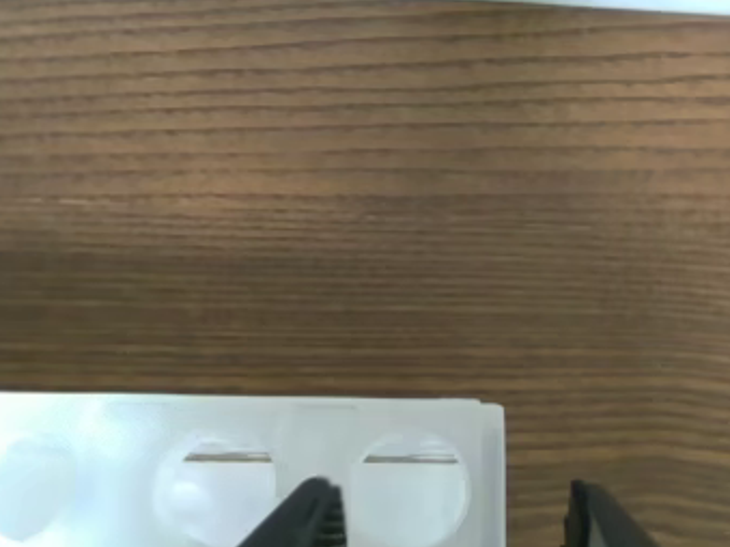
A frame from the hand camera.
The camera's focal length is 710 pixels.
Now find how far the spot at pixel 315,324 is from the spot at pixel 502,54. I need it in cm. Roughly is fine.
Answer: 12
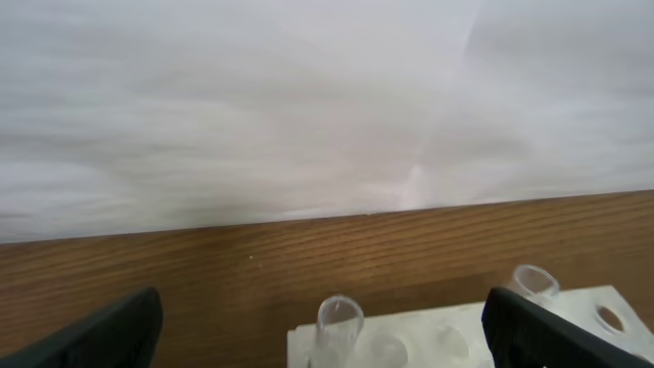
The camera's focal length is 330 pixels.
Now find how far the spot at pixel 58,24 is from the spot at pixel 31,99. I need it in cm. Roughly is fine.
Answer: 6
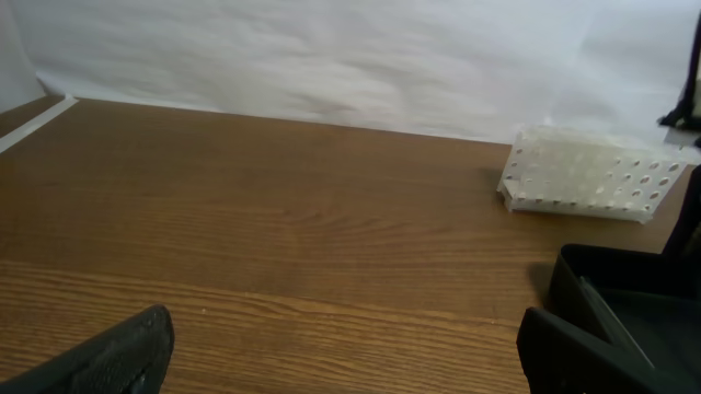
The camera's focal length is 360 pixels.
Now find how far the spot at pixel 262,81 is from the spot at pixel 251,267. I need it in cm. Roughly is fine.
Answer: 37
